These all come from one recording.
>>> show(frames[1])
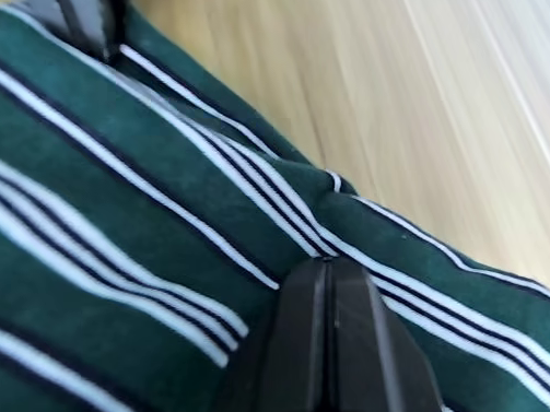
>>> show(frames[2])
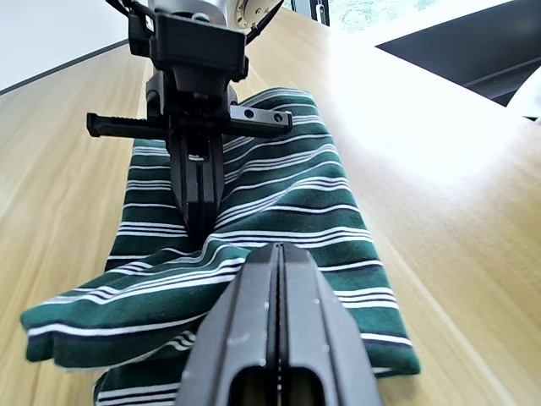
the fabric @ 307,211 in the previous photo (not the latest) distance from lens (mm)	103
